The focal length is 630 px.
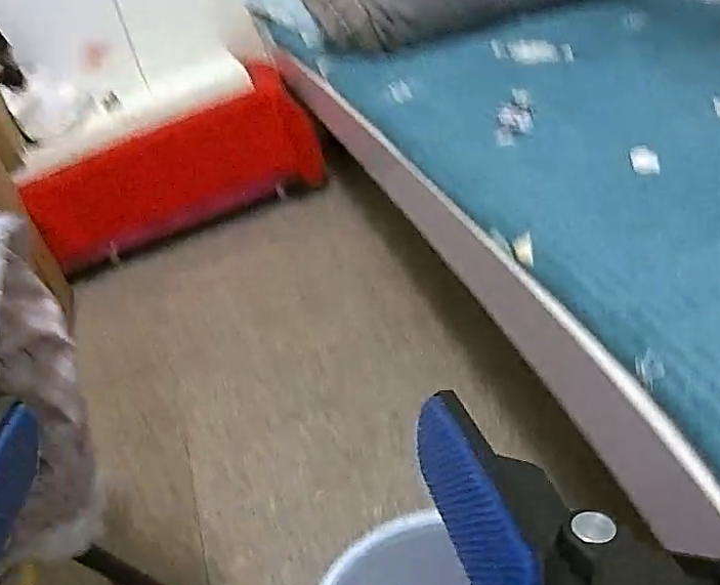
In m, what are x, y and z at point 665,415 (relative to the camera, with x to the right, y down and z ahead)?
(0.277, 0.111, 0.512)

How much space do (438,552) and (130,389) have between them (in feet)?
2.772

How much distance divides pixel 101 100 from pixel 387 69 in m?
0.948

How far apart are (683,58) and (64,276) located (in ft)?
5.389

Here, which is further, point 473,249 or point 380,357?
point 380,357

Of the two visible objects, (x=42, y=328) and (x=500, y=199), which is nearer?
(x=42, y=328)

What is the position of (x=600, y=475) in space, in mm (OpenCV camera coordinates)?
(386, 286, 914)

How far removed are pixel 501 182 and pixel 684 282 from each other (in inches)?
11.82

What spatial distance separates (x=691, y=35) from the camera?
1.061 metres

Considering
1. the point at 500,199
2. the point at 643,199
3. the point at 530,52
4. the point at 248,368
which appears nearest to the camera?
the point at 643,199

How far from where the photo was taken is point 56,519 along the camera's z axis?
0.468 metres

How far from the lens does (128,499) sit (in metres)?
1.053

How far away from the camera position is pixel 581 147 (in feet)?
2.740

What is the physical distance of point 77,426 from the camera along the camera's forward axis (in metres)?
0.449

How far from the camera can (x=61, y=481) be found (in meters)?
0.448

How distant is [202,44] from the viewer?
1744 mm

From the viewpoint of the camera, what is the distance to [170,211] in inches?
63.79

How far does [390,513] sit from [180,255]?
1.003m

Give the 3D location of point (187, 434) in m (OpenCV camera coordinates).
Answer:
(-0.320, 0.276, 1.157)

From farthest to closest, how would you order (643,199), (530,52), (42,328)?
(530,52) → (643,199) → (42,328)

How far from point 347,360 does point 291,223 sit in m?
0.553

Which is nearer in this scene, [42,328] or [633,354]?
[42,328]

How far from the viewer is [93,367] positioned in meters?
1.371
